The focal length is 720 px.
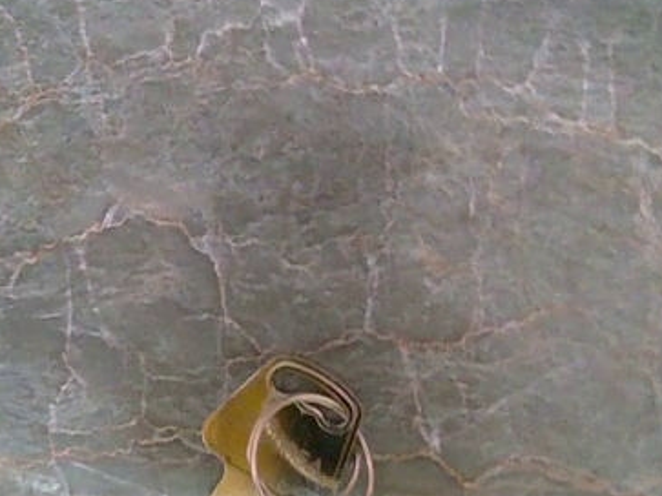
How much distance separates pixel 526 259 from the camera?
0.376ft

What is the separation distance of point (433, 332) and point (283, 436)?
30 mm

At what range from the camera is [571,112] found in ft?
0.369

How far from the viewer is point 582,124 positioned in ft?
0.370

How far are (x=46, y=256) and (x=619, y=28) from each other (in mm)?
96

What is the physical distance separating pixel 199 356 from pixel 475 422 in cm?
4.6

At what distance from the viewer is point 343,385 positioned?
0.116 meters

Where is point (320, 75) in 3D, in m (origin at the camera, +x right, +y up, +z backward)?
(-0.002, 0.026, -0.111)

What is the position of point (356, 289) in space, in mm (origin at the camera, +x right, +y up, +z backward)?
(4, -7, -115)

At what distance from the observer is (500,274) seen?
4.52 inches

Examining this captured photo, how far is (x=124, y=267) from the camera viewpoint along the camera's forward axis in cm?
11.3

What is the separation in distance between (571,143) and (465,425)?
48 millimetres

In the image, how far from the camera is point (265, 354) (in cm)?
11.5

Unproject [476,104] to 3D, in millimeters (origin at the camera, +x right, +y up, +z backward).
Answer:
(22, 22, -112)

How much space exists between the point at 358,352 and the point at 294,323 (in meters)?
0.011

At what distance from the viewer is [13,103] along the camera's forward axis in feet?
0.361

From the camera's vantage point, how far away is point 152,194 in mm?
112

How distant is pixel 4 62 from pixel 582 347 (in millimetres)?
102
